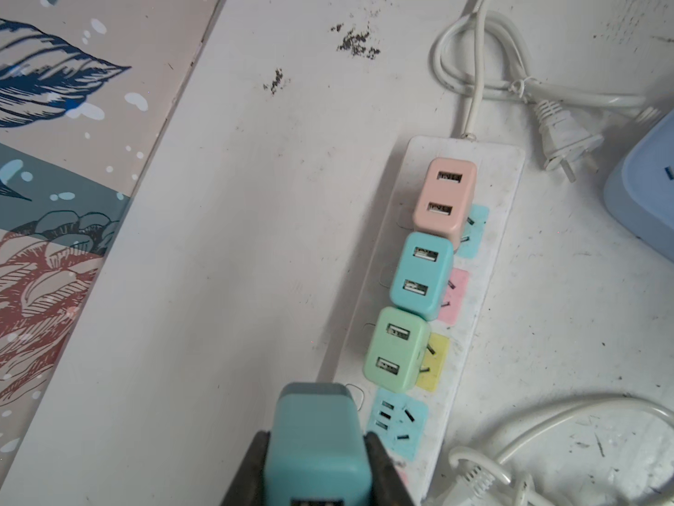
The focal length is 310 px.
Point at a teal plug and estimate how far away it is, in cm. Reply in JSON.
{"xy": [318, 473], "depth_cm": 7.0}
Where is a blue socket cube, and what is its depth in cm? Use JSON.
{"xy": [428, 251], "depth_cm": 17.0}
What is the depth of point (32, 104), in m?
0.33
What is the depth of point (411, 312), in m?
0.17
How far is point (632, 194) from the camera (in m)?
0.17
